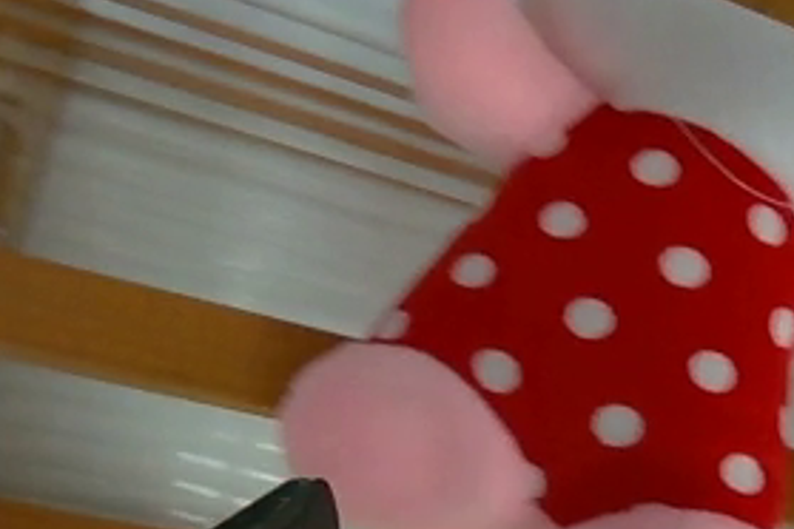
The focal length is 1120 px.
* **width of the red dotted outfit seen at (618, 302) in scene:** 3.0 in
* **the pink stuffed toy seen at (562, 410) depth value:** 7.9 in
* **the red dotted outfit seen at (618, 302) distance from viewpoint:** 8.0 in
